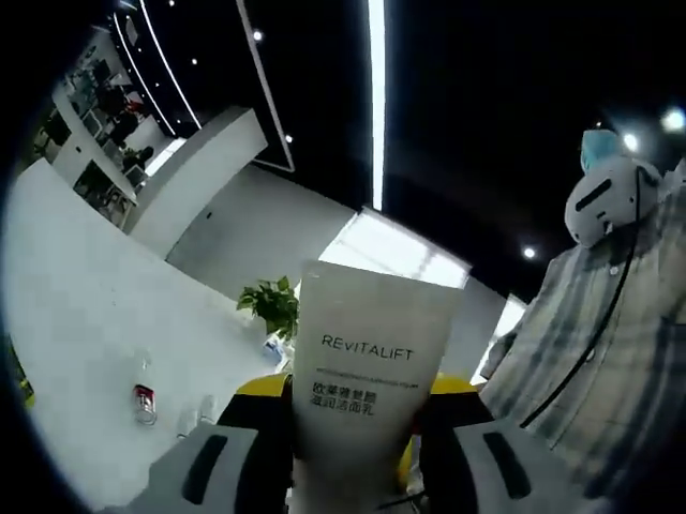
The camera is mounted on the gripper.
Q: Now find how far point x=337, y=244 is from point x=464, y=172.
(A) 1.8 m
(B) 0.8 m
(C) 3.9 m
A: (A)
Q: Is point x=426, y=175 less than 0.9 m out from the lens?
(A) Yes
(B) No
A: (B)
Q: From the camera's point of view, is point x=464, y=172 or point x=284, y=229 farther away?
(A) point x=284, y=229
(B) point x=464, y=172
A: (A)
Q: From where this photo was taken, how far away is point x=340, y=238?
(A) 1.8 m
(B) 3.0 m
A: (B)
